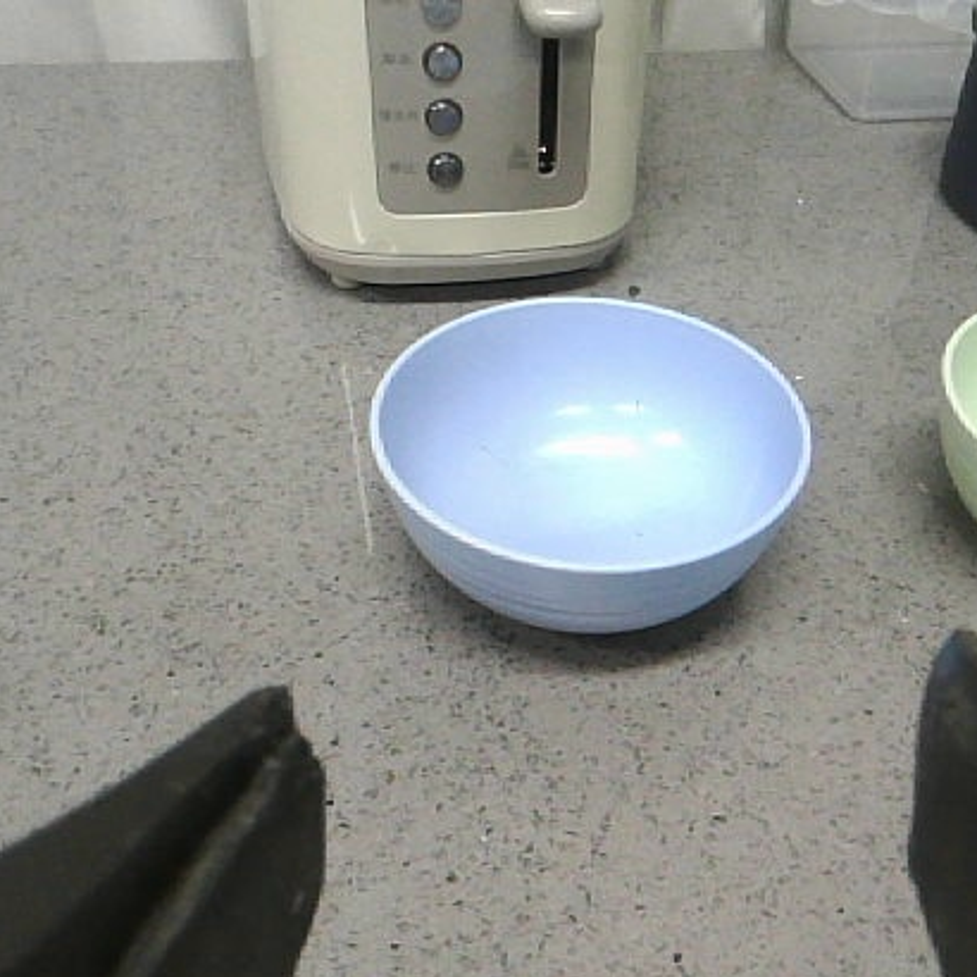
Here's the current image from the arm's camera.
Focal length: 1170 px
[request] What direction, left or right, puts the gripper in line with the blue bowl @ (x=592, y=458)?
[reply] left
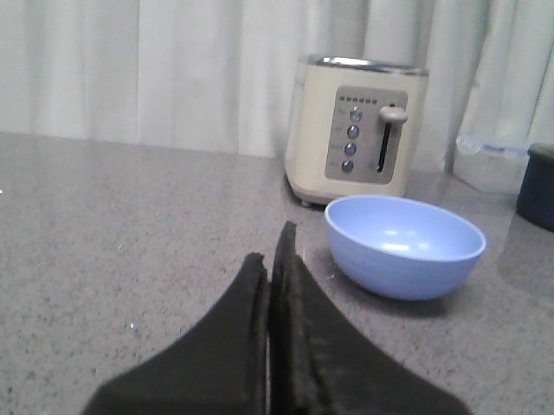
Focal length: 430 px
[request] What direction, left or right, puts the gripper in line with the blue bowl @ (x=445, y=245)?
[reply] right
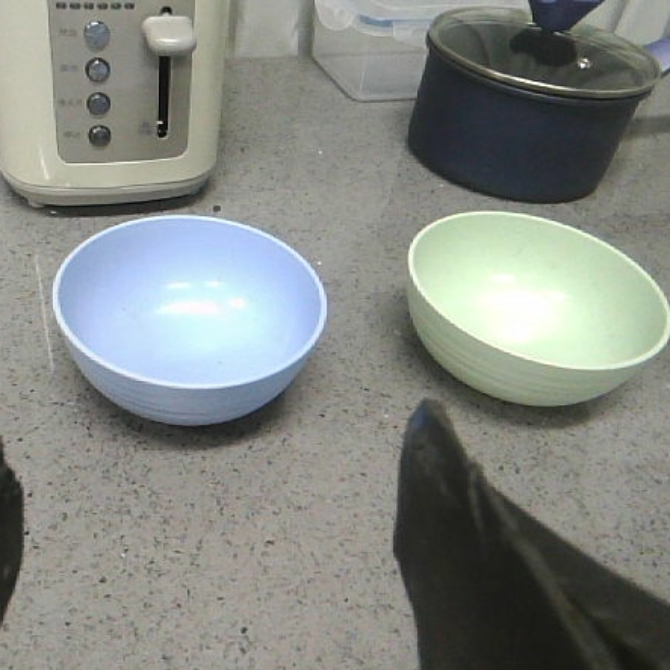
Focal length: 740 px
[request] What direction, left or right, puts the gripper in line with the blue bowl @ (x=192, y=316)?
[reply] left
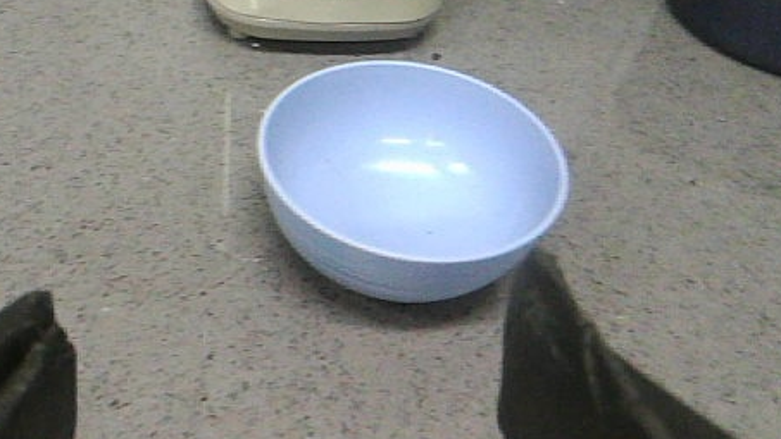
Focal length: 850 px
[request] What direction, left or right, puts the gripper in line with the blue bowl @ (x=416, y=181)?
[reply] right
